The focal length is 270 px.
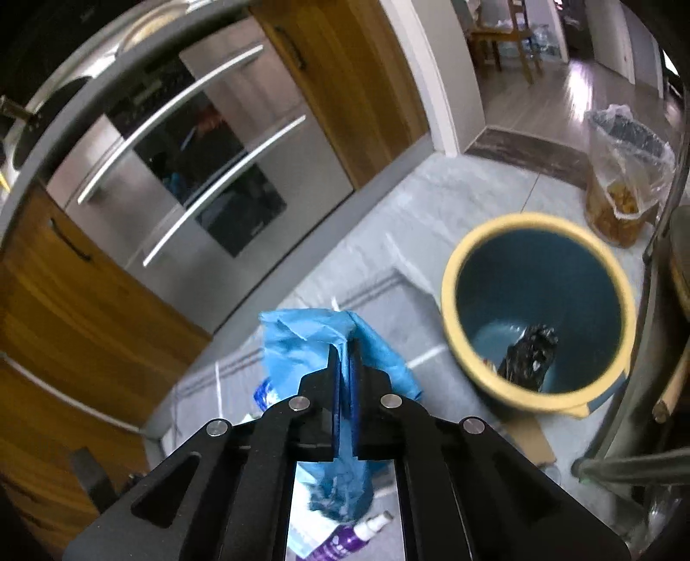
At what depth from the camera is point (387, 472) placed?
9.13 inches

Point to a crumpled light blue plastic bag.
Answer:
[302,341]

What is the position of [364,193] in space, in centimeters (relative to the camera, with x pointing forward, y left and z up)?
(79.9, -6.0, 28.9)

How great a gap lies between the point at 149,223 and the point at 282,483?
1.941ft

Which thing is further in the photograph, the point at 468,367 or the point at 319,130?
the point at 319,130

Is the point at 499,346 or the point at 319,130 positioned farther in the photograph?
the point at 319,130

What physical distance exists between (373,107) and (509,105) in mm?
936

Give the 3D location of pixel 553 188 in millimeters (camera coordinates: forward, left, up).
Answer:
(594, -645, 299)

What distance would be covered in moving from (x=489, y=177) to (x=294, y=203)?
62.6cm

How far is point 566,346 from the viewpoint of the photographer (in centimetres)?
32.7

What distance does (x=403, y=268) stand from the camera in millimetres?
673

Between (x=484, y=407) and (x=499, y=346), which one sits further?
(x=499, y=346)

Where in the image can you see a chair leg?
[638,457]

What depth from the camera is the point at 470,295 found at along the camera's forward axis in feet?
1.161

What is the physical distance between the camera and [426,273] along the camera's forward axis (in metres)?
0.633

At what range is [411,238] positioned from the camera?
2.353ft

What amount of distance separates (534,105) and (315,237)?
1383mm

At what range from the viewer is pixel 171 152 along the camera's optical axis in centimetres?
40.8

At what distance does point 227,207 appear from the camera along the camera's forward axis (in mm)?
549
